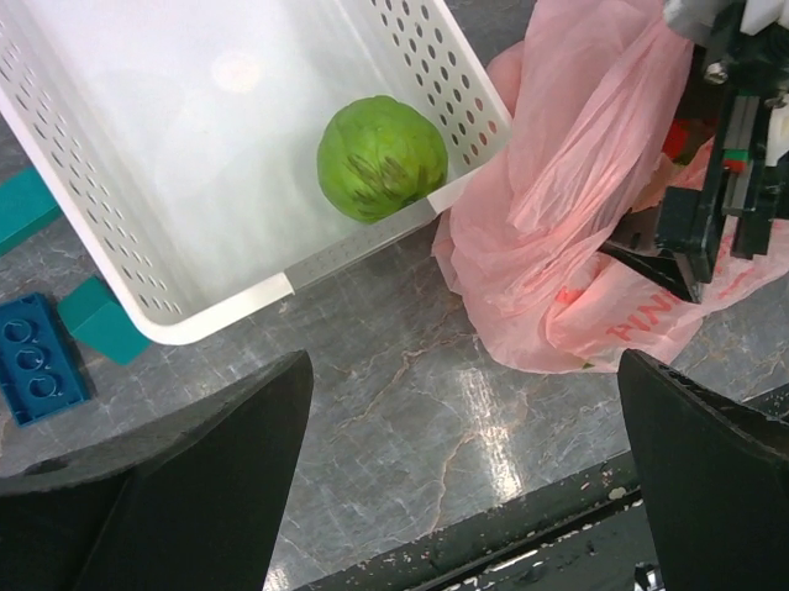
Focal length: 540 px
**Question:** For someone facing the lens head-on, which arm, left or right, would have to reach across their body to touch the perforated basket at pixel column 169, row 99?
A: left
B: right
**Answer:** A: left

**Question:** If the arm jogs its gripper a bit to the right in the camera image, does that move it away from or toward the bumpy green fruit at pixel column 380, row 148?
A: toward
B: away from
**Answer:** B: away from

